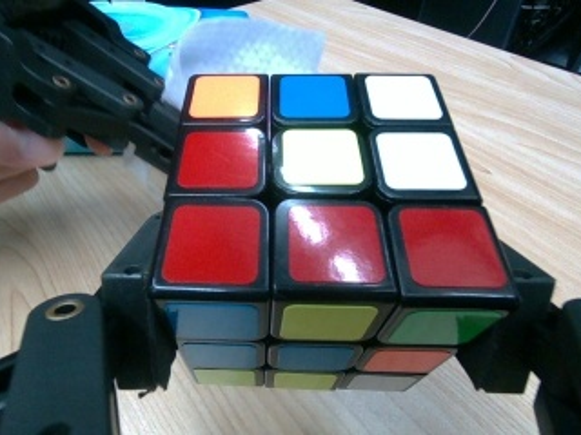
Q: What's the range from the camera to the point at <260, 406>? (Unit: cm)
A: roughly 16.1 centimetres
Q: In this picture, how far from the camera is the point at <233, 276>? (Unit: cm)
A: roughly 5.4 centimetres
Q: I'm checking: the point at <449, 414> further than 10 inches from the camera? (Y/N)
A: N
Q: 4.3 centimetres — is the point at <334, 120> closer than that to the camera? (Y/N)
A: N
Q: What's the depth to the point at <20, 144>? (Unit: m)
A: roughly 0.134 metres
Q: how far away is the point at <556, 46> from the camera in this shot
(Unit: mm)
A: roughly 1610 millimetres
